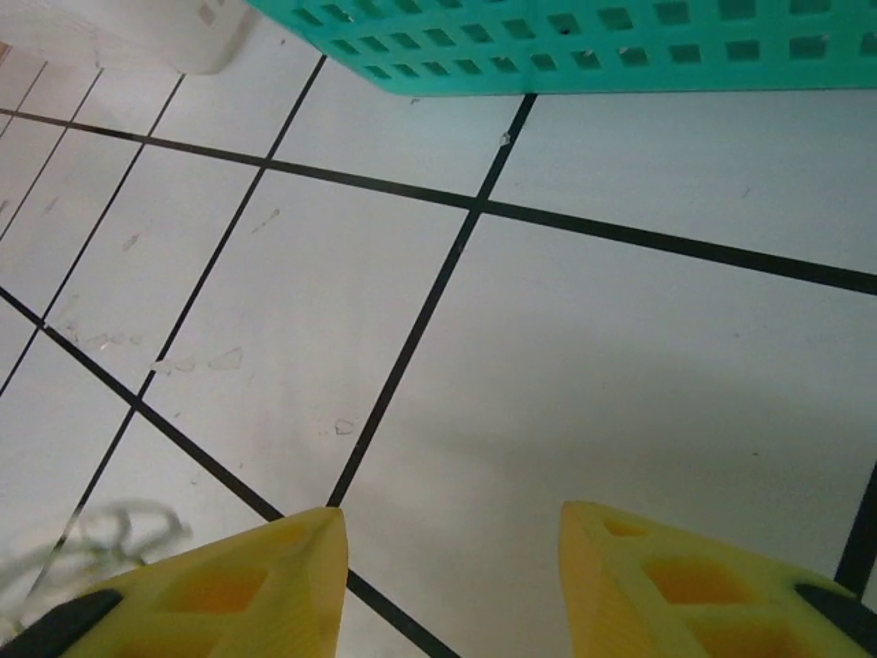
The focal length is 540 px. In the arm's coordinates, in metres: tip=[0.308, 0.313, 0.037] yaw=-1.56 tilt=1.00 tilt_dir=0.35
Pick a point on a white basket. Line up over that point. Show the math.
White basket: pixel (171, 34)
Where the gripper would land: (506, 545)
Error right in the image ≈ -0.119 m
Error up in the image ≈ 0.200 m
Image right, in the arm's axes = (cos(yaw), sin(yaw)) = (cos(-1.56), sin(-1.56)) = (0.011, -1.000)
Image up, in the arm's axes = (-sin(yaw), cos(yaw)) = (1.000, 0.011)
Move = error right × image right + error up × image up = -0.119 × (0.011, -1.000) + 0.200 × (1.000, 0.011) = (0.199, 0.121) m
Target = tip + move = (0.308, 0.313) + (0.199, 0.121) = (0.507, 0.434) m
Length of the move = √(0.199² + 0.121²) = 0.233 m
Lined up before moving (within 0.02 m)? 0.233 ≥ 0.02, so no
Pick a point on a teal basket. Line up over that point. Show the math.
Teal basket: pixel (413, 47)
Where the gripper would land: (506, 545)
Error right in the image ≈ -0.003 m
Error up in the image ≈ 0.116 m
Image right, in the arm's axes = (cos(yaw), sin(yaw)) = (cos(-1.56), sin(-1.56)) = (0.011, -1.000)
Image up, in the arm's axes = (-sin(yaw), cos(yaw)) = (1.000, 0.011)
Move = error right × image right + error up × image up = -0.003 × (0.011, -1.000) + 0.116 × (1.000, 0.011) = (0.116, 0.004) m
Target = tip + move = (0.308, 0.313) + (0.116, 0.004) = (0.424, 0.317) m
Length of the move = √(0.116² + 0.004²) = 0.116 m
Lined up before moving (within 0.02 m)? 0.116 ≥ 0.02, so no
